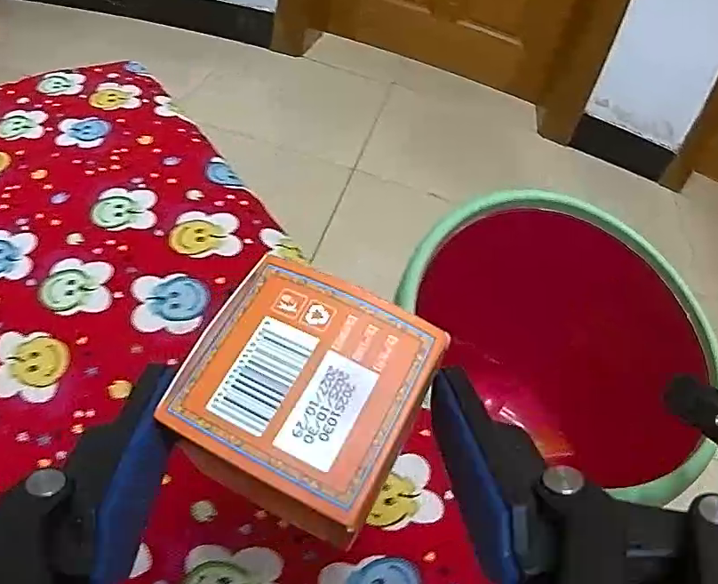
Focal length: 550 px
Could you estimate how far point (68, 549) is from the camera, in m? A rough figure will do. ~0.06 m
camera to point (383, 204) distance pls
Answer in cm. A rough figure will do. ~123 cm
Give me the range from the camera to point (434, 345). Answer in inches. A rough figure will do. ~4 in
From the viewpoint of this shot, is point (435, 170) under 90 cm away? nope
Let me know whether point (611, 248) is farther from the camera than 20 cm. yep
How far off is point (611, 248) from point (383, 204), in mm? ~847 mm
